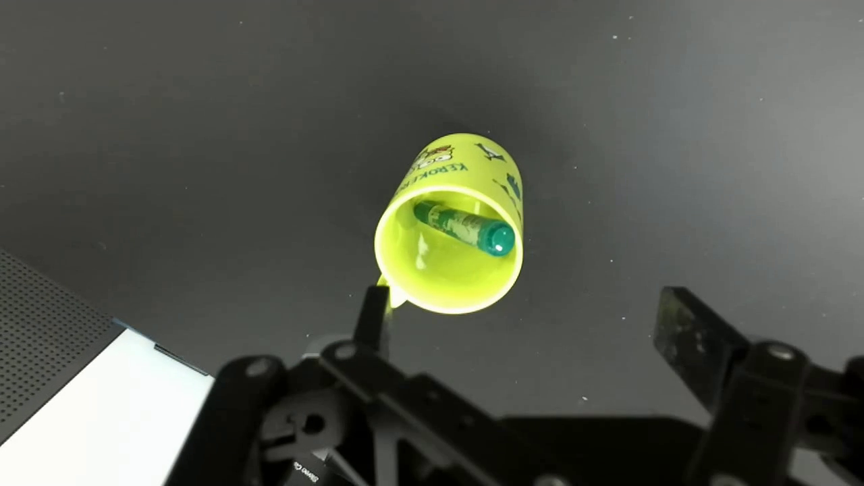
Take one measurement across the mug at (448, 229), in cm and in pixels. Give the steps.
Actual size ≈ 12.2 cm
Opposite edges: (448, 135), (448, 314)
Size in the image = 314 - 135 = 179 px
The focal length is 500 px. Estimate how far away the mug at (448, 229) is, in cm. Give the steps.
Depth = focal length × actual size / size in the image = 500 × 12.2 / 179 = 34.1 cm
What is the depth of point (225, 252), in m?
0.44
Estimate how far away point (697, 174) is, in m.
0.34
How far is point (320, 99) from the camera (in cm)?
35.2
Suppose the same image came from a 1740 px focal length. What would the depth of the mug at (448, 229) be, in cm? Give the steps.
Depth = focal length × actual size / size in the image = 1740 × 12.2 / 179 = 118.6 cm
